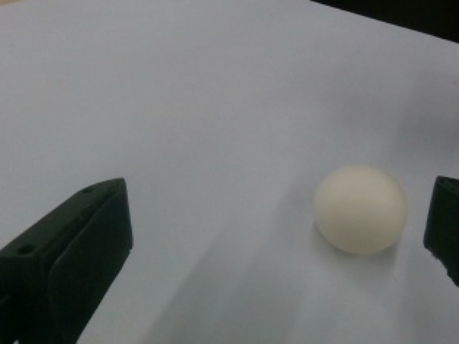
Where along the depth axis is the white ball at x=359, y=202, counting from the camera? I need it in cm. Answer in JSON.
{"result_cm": 13.0}

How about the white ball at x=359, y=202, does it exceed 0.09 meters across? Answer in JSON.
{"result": false}

